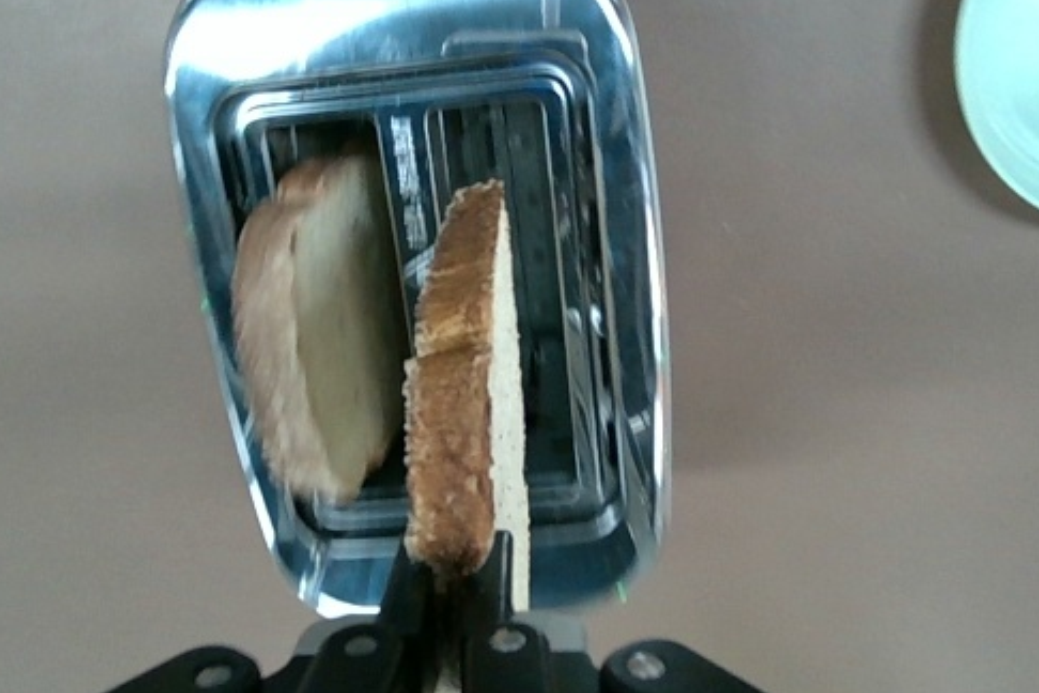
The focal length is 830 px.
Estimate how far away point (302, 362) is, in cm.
23.1
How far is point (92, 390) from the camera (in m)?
0.49
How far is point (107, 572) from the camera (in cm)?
52.5
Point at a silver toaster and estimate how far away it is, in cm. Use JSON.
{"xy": [462, 41], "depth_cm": 24.6}
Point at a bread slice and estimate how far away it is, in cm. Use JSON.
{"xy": [315, 283], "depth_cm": 24.4}
